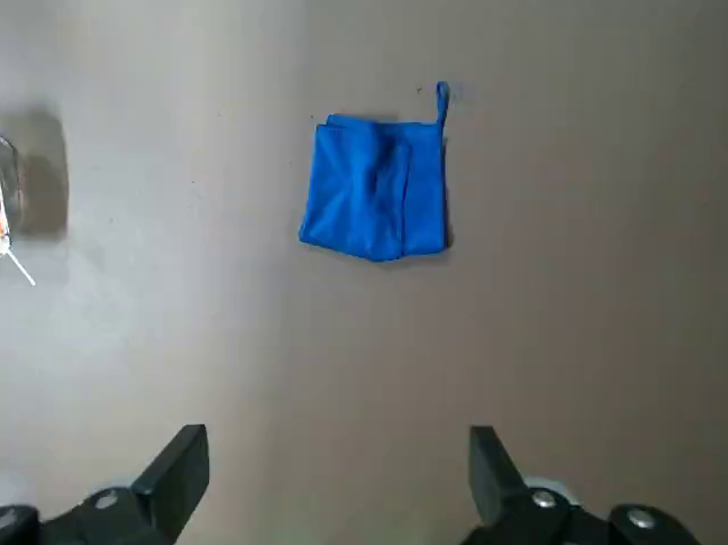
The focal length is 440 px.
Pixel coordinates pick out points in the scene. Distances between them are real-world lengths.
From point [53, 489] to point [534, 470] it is 63.7 centimetres.
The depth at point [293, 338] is 54.3 centimetres.
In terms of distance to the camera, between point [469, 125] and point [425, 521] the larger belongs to point [425, 521].
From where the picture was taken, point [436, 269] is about 52.5 centimetres away.
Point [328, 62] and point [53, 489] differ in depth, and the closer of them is point [328, 62].
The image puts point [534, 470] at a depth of 57.4 centimetres.
